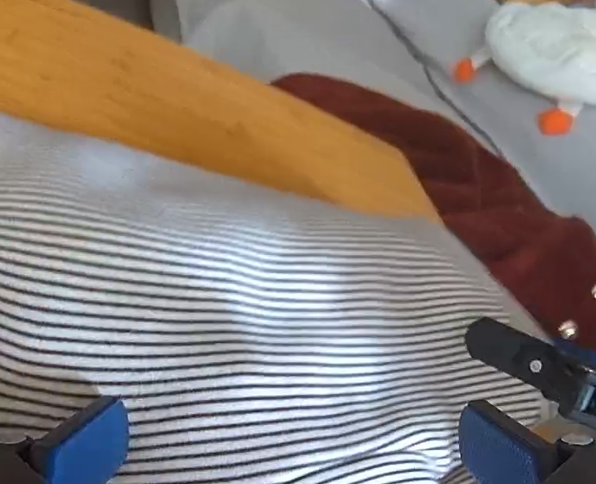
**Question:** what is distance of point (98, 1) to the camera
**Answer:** Approx. 177.1 cm

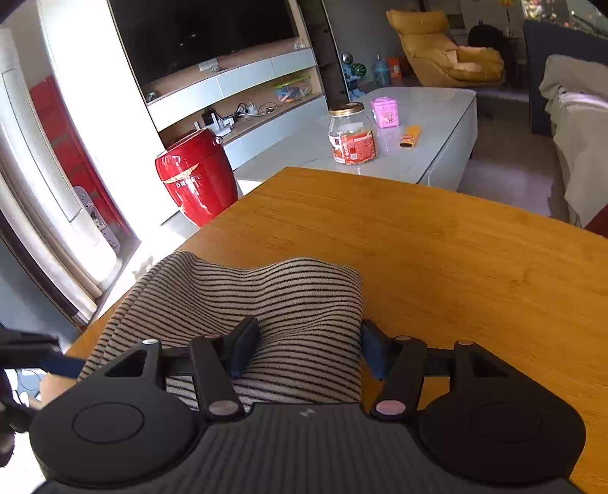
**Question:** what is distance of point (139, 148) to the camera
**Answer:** Approx. 150.9 cm

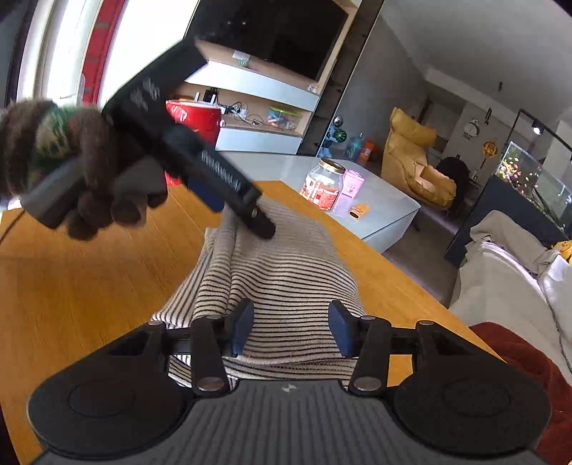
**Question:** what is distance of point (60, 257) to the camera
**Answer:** Approx. 20.3 cm

